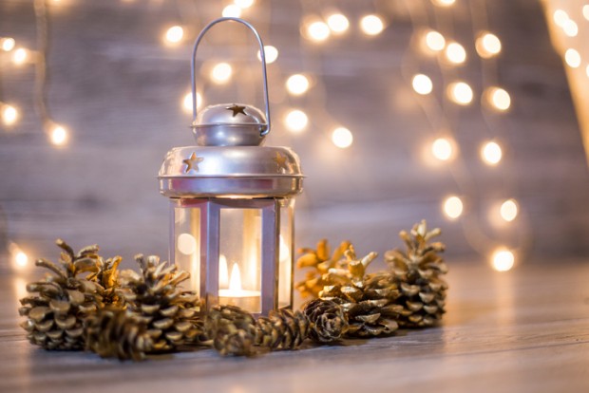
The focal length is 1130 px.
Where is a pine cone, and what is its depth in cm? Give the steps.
Pixel: (62, 300)
Edges: (45, 347), (85, 247)
Size in the image = sqrt((85 - 45)**2 + (347 - 247)**2) = 108 px
Real size ~ 7.0 cm
Distance from the camera = focal length * real size / size in the image = 1130 * 7.0 / 108 = 73.2 cm
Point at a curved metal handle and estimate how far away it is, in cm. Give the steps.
Pixel: (263, 67)
Edges: (208, 24), (265, 134)
Size in the image = sqrt((265 - 208)**2 + (134 - 24)**2) = 124 px
Real size ~ 8.6 cm
Distance from the camera = focal length * real size / size in the image = 1130 * 8.6 / 124 = 78.4 cm
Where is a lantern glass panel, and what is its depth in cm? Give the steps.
Pixel: (240, 258)
Edges: (239, 209), (242, 308)
Size in the image = sqrt((242 - 239)**2 + (308 - 209)**2) = 99 px
Real size ~ 6.7 cm
Distance from the camera = focal length * real size / size in the image = 1130 * 6.7 / 99 = 76.5 cm
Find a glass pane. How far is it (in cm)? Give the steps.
Pixel: (286, 254)
Edges: (284, 306), (287, 199)
Size in the image = sqrt((287 - 284)**2 + (306 - 199)**2) = 107 px
Real size ~ 7.5 cm
Distance from the camera = focal length * real size / size in the image = 1130 * 7.5 / 107 = 79.2 cm
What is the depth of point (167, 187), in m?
0.772
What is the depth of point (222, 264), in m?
0.764
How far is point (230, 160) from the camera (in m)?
0.747
